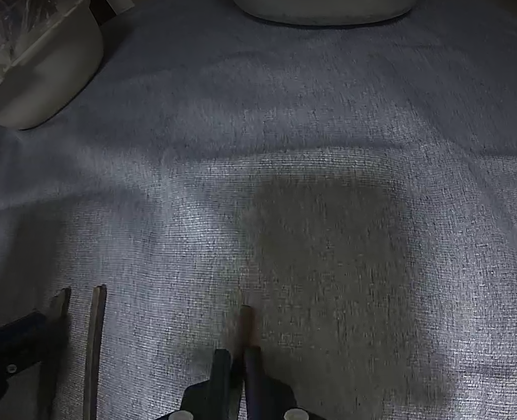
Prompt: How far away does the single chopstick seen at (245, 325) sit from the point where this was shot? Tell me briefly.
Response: Roughly 12.2 centimetres.

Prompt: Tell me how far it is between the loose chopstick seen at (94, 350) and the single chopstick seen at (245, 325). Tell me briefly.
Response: Somewhere around 8.3 centimetres.

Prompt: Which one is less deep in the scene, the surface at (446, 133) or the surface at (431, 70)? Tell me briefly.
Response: Closer: the surface at (446, 133)

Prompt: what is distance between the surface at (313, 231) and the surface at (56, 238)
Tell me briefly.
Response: Straight line: 16.2 centimetres.

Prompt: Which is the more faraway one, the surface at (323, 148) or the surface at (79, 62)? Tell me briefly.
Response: I'd go with the surface at (79, 62).

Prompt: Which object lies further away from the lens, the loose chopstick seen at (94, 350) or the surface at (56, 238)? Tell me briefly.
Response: It's the surface at (56, 238).

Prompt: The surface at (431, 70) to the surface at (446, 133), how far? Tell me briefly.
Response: It comes to 6.2 centimetres.

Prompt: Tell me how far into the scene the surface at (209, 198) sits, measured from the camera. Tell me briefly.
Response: That's 15.6 centimetres.

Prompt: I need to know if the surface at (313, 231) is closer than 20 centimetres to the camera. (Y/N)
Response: Y

